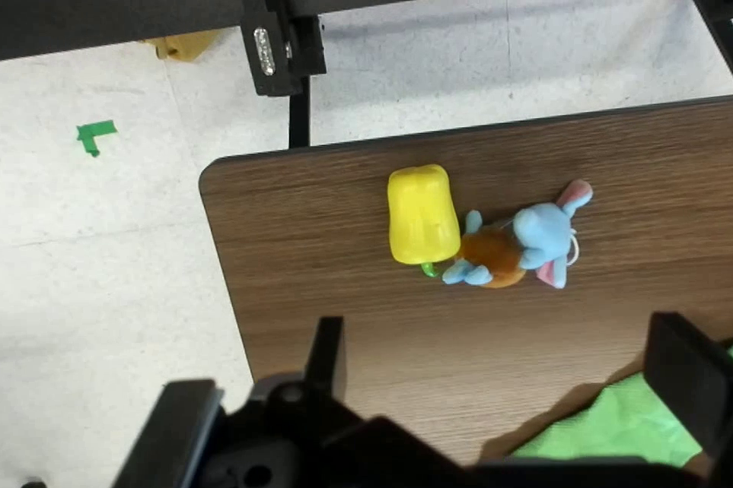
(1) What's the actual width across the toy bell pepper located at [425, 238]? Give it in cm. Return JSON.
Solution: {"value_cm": 3.7}
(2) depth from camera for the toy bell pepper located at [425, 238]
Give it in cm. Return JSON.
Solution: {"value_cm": 30.0}
